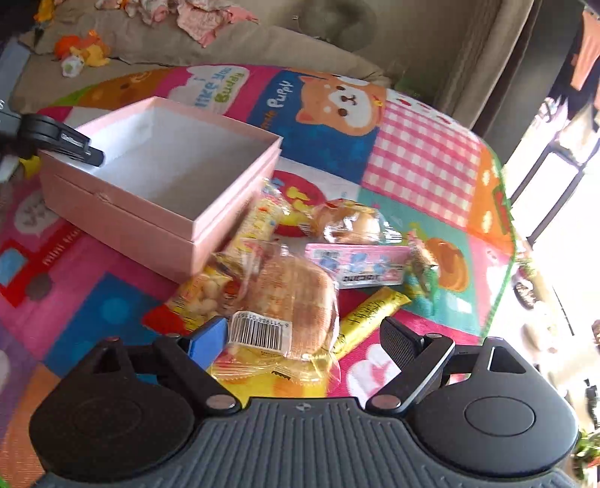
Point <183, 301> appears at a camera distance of 7.1 in.
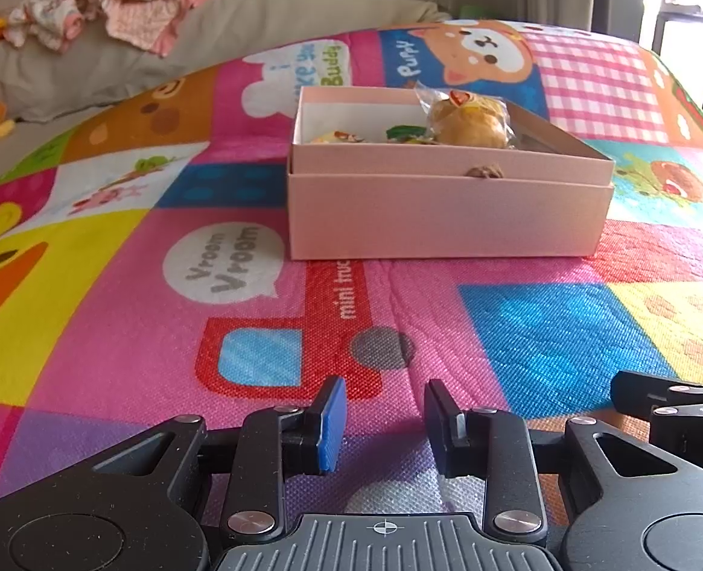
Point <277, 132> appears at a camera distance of 18.5 in.
